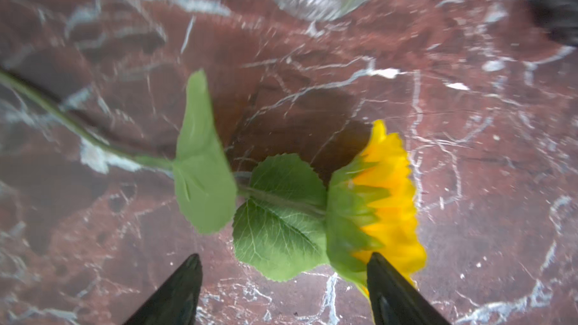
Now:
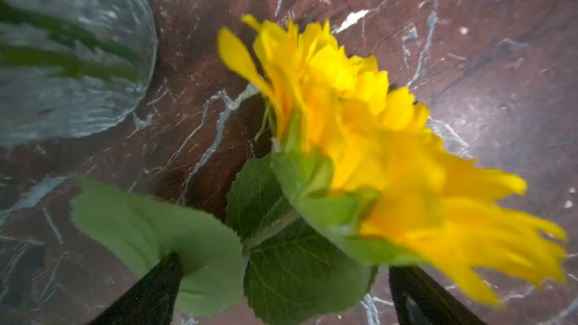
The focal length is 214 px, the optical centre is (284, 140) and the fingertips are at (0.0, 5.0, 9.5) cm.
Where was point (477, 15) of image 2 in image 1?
[505, 135]
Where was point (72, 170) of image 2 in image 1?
[240, 14]
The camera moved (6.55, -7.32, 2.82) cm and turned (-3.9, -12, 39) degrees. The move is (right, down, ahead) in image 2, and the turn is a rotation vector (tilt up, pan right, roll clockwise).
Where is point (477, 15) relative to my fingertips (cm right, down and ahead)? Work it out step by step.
Same point in image 1: (505, 135)
Lens distortion: small, but non-square pixels can throw off triangulation
Depth ≈ 8.9 cm
Right of the camera ≈ 8.0 cm
Down from the camera ≈ -4.9 cm
Offset = (right, down, depth) - fingertips = (8.0, -4.9, 8.9) - (0.0, 5.0, 9.5) = (8.0, -9.9, -0.6) cm
Between the fingers? no
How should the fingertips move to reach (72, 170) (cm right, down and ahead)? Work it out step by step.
Same point in image 1: (240, 14)
Lens distortion: small
With the camera's turn undone = (240, 14) rotated by (3.9, 12, -39) degrees = (209, 44)
Shift in x = 209 - 72 = 137 px
Pixels from centre = 209 - 284 = -75 px
Depth = (focal length · move right - pixels from centre · move ahead) / shift = (214 · 6.55 - (-75) · 2.82) / 137 = (1401.7 - (-211.5)) / 137 = 1613.2 / 137 = 11.8 cm
Right of the camera ≈ -11.7 cm
Down from the camera ≈ 1.5 cm
Offset = (right, down, depth) - fingertips = (-11.7, 1.5, 11.8) - (0.0, 5.0, 9.5) = (-11.7, -3.5, 2.3) cm
Between the fingers? no
